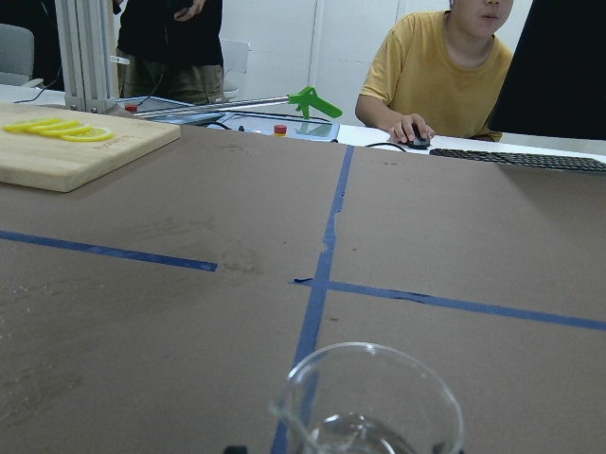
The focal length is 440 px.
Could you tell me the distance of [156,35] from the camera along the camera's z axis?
5.005 feet

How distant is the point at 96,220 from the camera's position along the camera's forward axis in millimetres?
346

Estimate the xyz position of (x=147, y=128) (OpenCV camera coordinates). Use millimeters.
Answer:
(-201, -125, 560)

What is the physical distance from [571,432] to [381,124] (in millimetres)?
1176

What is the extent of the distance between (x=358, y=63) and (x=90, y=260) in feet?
7.608

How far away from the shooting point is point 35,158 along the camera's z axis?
1.359 feet

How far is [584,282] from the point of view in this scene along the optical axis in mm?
328

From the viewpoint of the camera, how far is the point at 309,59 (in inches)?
94.32

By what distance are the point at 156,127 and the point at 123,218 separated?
0.253 metres

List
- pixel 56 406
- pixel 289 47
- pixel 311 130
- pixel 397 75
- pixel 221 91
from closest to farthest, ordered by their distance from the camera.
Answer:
pixel 56 406 < pixel 311 130 < pixel 397 75 < pixel 221 91 < pixel 289 47

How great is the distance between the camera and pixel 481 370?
0.751ft

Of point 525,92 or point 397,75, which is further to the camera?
point 397,75

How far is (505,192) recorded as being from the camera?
512 millimetres

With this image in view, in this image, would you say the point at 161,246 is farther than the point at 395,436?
Yes

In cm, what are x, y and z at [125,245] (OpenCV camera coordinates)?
(-12.8, 1.4, 31.4)

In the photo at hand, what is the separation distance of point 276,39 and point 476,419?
2.450m

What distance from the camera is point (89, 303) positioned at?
250 mm

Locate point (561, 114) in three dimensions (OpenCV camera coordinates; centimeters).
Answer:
(39.6, -17.0, 67.1)

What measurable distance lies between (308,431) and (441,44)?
4.534 ft

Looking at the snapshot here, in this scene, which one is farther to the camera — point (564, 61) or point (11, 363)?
point (564, 61)

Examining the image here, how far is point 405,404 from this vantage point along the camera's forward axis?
201 millimetres

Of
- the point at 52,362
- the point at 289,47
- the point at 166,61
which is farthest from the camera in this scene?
the point at 289,47

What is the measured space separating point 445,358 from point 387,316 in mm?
43
